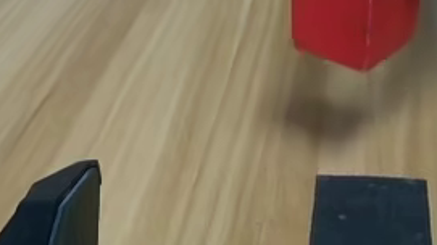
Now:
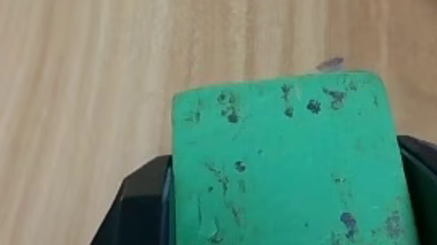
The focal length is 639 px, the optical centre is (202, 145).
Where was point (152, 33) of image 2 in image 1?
[117, 238]
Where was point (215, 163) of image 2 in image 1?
out of view
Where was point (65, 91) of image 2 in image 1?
out of view
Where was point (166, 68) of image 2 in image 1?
out of view
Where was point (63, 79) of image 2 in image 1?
out of view
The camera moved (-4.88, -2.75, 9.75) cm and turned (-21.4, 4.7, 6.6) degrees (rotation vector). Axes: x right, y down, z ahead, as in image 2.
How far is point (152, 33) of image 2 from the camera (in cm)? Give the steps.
Same point in image 1: (117, 238)
Lens distortion: small
Without the rotation = (117, 238) rotated by (21.4, -4.7, -6.6) degrees = (58, 9)
Parallax in x = 58 - 152 = -94 px
Pixels from centre = 58 - 202 = -144 px
Depth = (focal length × move right - pixels from centre × move ahead) / parallax = (639 × (-4.88) - (-144) × 9.75) / (-94) = (-3118.32 - (-1404)) / (-94) = -1714.32 / (-94) = 18.2 cm
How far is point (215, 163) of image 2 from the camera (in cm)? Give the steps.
Same point in image 1: out of view, so can't triangulate
Depth ≈ 11.5 cm
